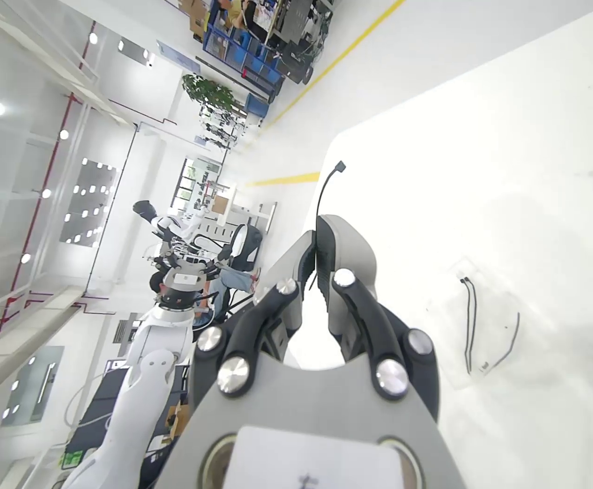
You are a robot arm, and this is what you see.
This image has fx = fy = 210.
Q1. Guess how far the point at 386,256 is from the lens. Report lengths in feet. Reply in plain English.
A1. The camera sees the point at 386,256 at a depth of 1.1 ft.

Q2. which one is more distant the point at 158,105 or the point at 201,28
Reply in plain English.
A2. Comparing the point at 201,28 and the point at 158,105, the more distant object is the point at 158,105.

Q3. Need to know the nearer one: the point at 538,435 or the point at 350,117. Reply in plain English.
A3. Of the point at 538,435 and the point at 350,117, the lower depth value goes to the point at 538,435.

